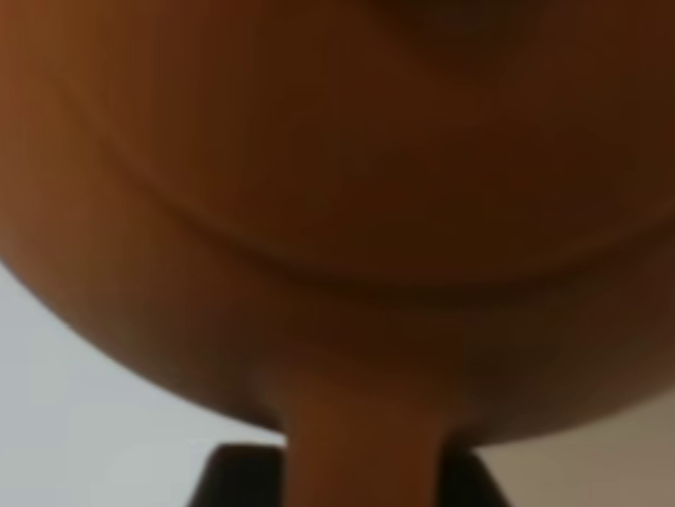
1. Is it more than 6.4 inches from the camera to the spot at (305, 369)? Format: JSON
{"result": false}
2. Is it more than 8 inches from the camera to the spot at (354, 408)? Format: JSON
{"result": false}
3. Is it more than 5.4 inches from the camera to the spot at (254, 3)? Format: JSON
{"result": false}
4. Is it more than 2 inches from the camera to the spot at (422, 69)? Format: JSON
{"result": true}
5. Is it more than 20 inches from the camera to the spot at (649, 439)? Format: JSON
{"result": false}
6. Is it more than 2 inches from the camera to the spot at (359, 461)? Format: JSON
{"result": true}
